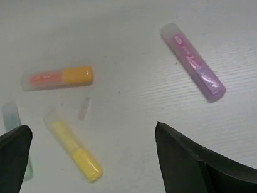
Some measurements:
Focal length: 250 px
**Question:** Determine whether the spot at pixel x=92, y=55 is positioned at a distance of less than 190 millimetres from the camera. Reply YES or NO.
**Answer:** NO

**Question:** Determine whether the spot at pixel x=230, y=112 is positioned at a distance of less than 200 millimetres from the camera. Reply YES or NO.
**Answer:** NO

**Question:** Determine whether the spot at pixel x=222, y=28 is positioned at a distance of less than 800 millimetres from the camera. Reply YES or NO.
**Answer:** YES

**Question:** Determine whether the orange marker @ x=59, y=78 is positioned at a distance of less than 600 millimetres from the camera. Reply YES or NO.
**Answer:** YES

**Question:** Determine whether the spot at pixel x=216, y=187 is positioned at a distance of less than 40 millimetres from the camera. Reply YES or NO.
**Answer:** NO

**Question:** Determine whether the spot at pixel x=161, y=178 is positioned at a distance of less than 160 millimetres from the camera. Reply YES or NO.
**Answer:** NO

